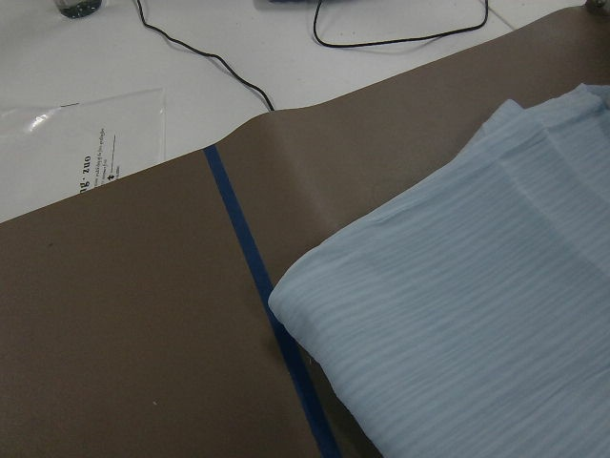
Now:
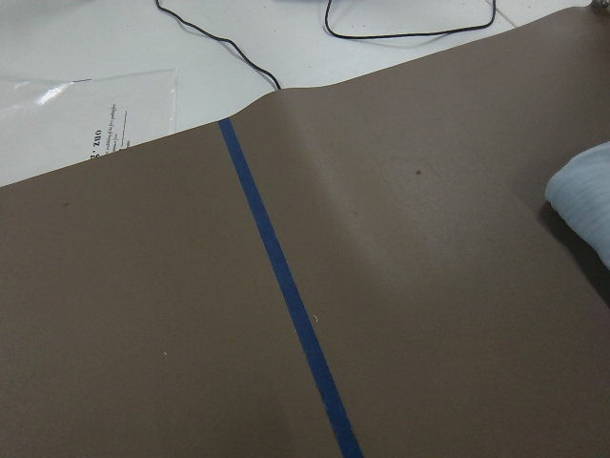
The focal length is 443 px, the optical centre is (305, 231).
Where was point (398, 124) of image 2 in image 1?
[390, 143]
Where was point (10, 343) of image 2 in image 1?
out of view
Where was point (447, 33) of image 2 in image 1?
[439, 36]
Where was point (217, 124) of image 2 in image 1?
[203, 152]
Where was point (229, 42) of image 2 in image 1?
[216, 57]
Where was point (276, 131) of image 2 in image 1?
[264, 157]
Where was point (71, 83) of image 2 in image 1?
[59, 108]
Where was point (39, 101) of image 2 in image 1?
[27, 129]
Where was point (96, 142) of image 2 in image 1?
[86, 169]
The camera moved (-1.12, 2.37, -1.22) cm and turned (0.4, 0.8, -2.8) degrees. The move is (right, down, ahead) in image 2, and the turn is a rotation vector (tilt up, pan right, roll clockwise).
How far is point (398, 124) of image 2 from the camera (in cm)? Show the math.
In image 1: (390, 143)
Lens distortion: small
Without the rotation = (390, 143) rotated by (-0.4, -0.8, 2.8) degrees = (388, 151)
Disparity in y = 151 - 124 = 27 px
Pixels from centre = 151 - 231 = -80 px
Depth = (focal length * move down - pixels from centre * move ahead) / disparity = (443 * 2.37 - (-80) * (-1.22)) / 27 = (1049.91 - 97.6) / 27 = 952.31 / 27 = 35.3 cm
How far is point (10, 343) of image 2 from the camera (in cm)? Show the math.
In image 1: out of view, so can't triangulate
Depth: about 28.1 cm
